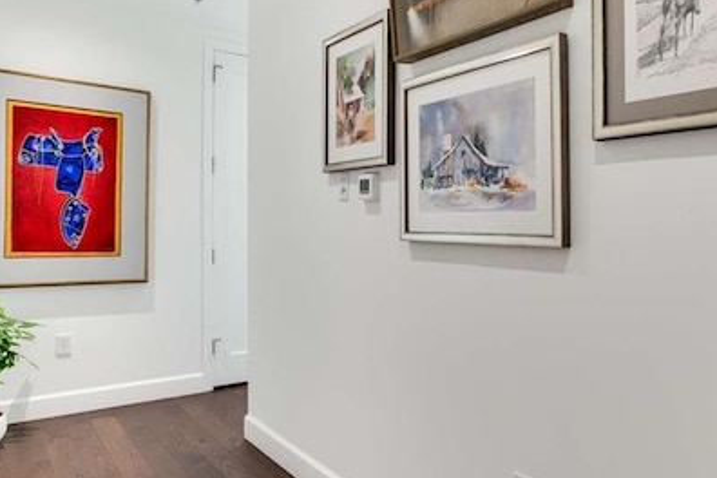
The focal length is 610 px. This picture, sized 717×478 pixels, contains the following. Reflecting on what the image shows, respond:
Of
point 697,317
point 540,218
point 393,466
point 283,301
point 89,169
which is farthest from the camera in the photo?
point 89,169

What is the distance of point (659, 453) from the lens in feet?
4.15

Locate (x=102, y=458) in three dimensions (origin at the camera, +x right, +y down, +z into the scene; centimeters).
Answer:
(-117, 101, 291)

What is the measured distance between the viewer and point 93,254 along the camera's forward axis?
143 inches

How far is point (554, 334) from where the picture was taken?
58.4 inches

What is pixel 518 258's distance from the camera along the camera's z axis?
1.57m

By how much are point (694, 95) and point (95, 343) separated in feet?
11.3

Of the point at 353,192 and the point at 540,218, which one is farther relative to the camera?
the point at 353,192

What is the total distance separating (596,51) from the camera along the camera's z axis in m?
1.34

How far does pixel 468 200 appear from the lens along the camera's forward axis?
1718 mm

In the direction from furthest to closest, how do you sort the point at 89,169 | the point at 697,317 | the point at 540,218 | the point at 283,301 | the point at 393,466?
the point at 89,169
the point at 283,301
the point at 393,466
the point at 540,218
the point at 697,317

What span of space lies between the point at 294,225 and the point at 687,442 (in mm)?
1809

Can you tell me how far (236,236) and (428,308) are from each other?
2479 mm

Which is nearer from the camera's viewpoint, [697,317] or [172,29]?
[697,317]

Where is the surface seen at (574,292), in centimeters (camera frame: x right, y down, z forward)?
(52, 13, 143)

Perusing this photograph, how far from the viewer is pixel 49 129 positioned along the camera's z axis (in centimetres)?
350

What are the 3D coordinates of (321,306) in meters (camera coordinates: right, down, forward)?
(-0.14, 0.27, 2.47)

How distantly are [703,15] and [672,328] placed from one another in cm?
63

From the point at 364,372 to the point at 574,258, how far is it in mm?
1018

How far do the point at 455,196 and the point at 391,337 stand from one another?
1.86ft

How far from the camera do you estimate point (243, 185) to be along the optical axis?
4.18m

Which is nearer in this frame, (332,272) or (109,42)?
(332,272)

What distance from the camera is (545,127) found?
1470 mm
